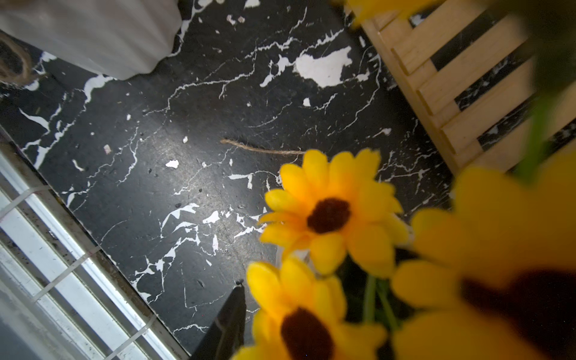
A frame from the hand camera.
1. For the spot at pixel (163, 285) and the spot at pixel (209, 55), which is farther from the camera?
spot at pixel (163, 285)
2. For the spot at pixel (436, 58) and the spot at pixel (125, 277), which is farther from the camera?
spot at pixel (125, 277)
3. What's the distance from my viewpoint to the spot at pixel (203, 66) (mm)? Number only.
146
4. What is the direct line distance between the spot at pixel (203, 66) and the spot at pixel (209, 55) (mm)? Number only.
8
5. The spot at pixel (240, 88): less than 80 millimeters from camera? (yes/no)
no
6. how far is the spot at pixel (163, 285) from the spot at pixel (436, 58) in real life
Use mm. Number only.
265
